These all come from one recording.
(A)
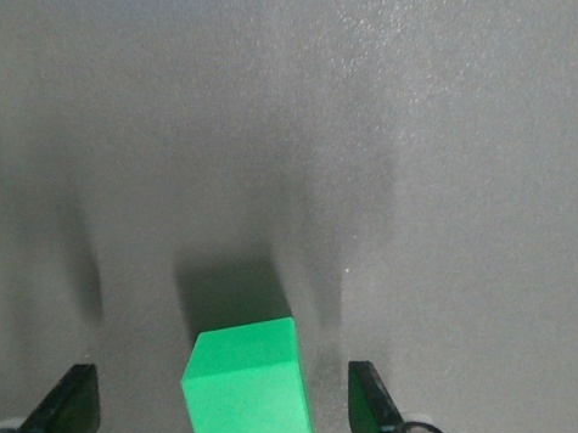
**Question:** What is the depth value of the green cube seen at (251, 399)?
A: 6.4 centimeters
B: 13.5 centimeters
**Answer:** B

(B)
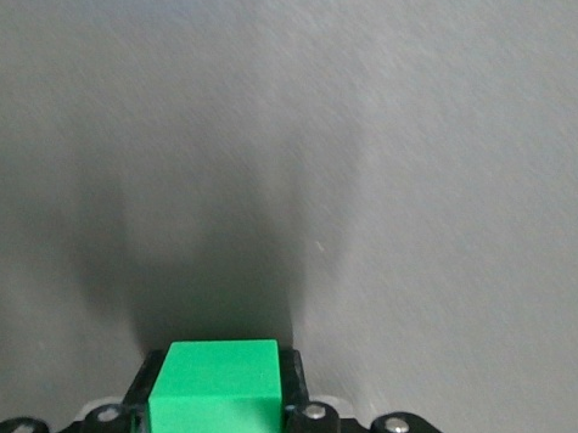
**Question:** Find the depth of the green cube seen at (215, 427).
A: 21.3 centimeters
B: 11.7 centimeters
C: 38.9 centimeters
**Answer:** B

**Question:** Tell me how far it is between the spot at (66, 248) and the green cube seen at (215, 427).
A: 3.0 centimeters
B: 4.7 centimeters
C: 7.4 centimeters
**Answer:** C

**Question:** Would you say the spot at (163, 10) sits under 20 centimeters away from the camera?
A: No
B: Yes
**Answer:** B

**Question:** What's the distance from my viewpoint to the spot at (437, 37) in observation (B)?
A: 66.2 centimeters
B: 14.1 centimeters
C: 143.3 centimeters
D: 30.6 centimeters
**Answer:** B

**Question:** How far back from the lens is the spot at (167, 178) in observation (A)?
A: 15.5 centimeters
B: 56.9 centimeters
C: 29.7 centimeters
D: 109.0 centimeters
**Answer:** A

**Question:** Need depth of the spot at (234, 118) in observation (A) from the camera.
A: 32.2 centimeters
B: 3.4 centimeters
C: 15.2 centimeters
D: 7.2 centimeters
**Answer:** C

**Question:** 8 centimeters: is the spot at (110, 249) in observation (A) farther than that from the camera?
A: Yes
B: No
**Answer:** A

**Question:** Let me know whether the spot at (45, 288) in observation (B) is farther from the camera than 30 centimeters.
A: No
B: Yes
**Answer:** A

